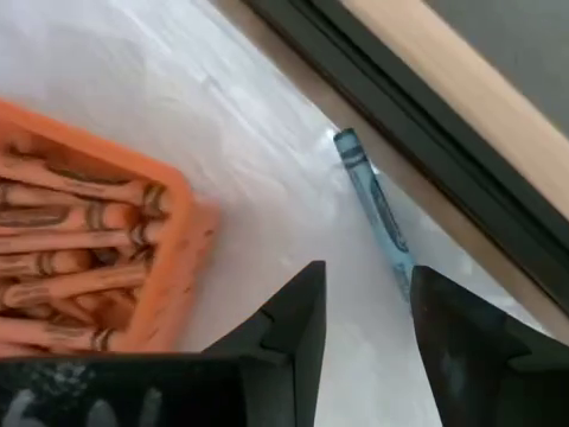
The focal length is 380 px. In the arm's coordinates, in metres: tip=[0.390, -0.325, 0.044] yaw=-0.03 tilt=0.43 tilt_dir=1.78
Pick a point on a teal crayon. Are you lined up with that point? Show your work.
Teal crayon: at (375, 214)
Going straight down, the gripper lands at: (376, 267)
Offset right in the picture ≈ 0.000 m
Offset up in the picture ≈ 0.021 m
Picture right, in the arm's axes = (cos(yaw), sin(yaw)) = (cos(-0.03), sin(-0.03)) = (1.000, -0.030)
Picture up, in the arm's axes = (-sin(yaw), cos(yaw)) = (0.030, 1.000)
Move = offset right × picture right + offset up × picture up = 0.000 × (1.000, -0.030) + 0.021 × (0.030, 1.000) = (0.001, 0.021) m
Goal = tip + move = (0.390, -0.325) + (0.001, 0.021) = (0.391, -0.304) m
Distance to move = √(0.001² + 0.021²) = 0.021 m
Lined up (within 0.02 m)? 0.021 ≥ 0.02, so no
